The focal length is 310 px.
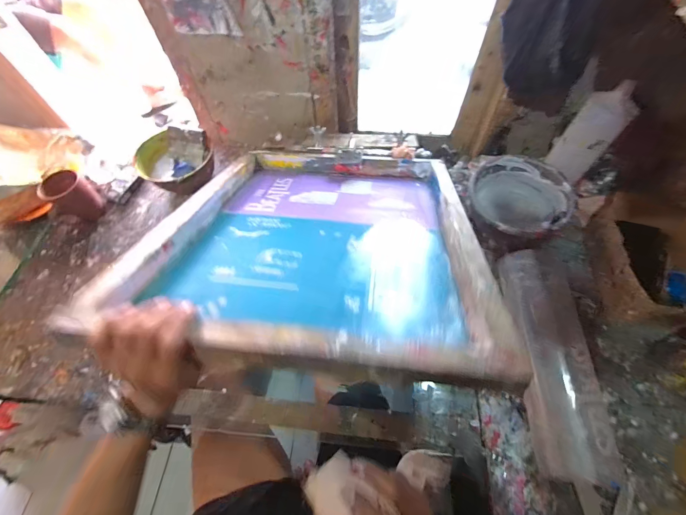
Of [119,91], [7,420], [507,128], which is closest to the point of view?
[507,128]

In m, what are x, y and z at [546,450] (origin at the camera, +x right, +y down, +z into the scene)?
(0.287, 0.271, 0.434)

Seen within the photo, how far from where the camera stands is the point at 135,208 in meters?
0.73

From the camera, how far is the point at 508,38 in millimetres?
602

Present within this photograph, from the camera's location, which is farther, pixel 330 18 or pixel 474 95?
pixel 474 95

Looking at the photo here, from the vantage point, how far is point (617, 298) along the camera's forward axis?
0.54m

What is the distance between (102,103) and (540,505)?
96.55 inches

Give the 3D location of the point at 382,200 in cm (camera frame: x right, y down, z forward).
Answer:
(7.6, -11.1, 60.1)

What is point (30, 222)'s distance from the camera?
695mm

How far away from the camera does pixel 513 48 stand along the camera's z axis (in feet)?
1.96

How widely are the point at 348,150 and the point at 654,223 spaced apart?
2.203 feet

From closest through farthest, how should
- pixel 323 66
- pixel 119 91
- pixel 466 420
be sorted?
pixel 466 420 → pixel 323 66 → pixel 119 91

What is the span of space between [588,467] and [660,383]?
0.760 feet

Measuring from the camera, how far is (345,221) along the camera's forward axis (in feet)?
1.79

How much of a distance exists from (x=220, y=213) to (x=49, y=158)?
59.1 cm

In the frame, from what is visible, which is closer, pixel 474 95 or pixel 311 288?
pixel 311 288

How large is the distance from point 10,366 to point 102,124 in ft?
5.69

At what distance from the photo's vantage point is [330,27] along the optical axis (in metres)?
0.65

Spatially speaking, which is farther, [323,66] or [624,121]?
[323,66]

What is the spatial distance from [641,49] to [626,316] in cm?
53.4

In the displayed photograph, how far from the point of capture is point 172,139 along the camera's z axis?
735mm

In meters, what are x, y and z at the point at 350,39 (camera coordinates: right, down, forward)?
(0.016, -0.507, 0.718)

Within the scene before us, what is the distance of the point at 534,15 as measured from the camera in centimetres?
55.0
